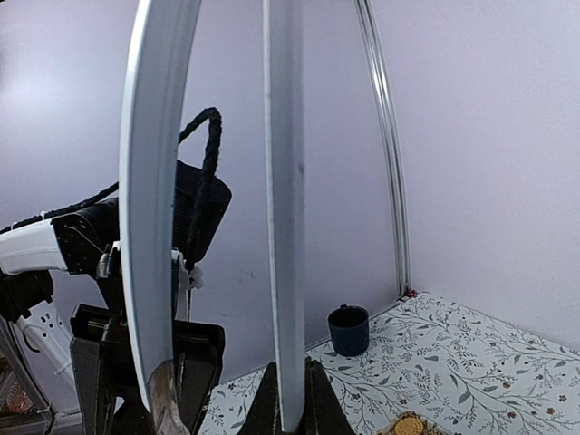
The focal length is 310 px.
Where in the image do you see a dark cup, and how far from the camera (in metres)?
(349, 329), 0.601 metres

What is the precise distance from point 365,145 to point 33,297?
2.537 ft

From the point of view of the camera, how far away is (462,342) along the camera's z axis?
572 millimetres

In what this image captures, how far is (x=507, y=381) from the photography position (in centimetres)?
41.8

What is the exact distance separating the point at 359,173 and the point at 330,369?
476 mm

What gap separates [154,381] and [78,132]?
0.59m

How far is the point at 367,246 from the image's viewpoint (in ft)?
2.67

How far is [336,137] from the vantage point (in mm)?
726

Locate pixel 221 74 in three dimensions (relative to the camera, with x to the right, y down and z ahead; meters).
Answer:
(-0.143, -0.290, 0.580)

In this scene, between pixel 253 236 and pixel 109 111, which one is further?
pixel 253 236

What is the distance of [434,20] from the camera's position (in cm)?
55.7

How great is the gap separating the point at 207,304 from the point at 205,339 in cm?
49.5

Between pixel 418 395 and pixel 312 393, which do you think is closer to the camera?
pixel 312 393

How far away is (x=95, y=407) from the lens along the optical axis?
0.11 meters

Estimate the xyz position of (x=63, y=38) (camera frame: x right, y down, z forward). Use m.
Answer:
(-0.452, -0.353, 0.428)

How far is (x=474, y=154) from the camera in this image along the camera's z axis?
1.922ft

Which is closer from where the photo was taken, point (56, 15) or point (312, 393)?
point (312, 393)

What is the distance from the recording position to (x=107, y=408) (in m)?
0.13
